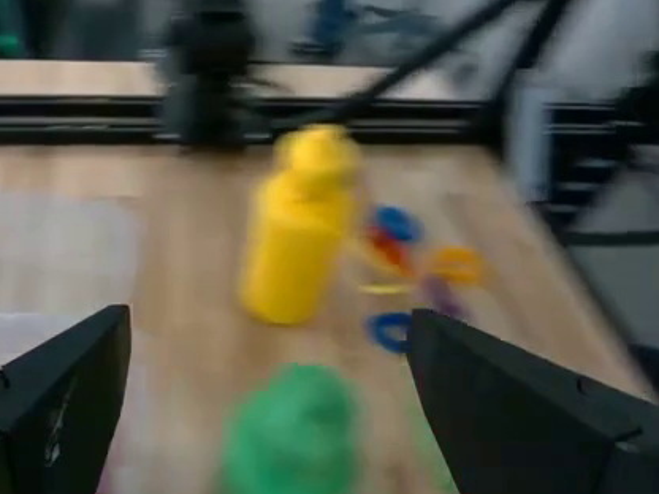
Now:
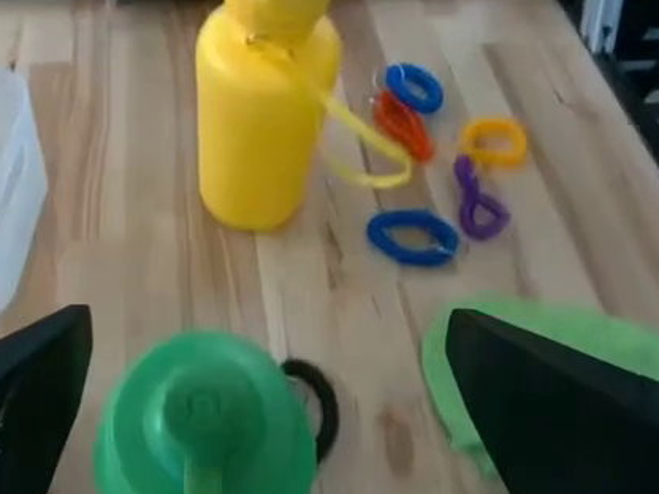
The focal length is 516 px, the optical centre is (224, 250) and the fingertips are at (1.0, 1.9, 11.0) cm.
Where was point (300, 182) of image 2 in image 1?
[320, 292]
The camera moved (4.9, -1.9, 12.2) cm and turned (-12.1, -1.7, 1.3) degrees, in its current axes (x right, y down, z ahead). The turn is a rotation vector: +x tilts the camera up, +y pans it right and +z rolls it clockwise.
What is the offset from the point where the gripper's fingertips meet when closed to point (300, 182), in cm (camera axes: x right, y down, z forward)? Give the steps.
Same point in image 1: (320, 292)
Lens distortion: small
Corrected for the turn = (320, 292) rotated by (12.1, 1.7, -1.3) degrees = (336, 180)
Disparity in x = 336 - 300 = 36 px
Pixels from centre = 336 - 224 = 112 px
Depth = (focal length × move right - pixels from centre × move ahead) / disparity = (516 × 4.9 - 112 × 12.2) / 36 = (2528.4 - 1366.4) / 36 = 1162 / 36 = 32.3 cm
Right of the camera = (x - centre x) × depth / focal length = (300 - 224) × 32.3 / 516 = 4.8 cm
Down from the camera = (y - centre y) × depth / focal length = (182 - 250) × 32.3 / 516 = -4.3 cm
From the fingertips = (right, down, depth) - fingertips = (4.8, -4.3, 32.3) - (1.0, 1.9, 11.0) = (3.8, -6.2, 21.3) cm
Is that point where the fingertips would close? no
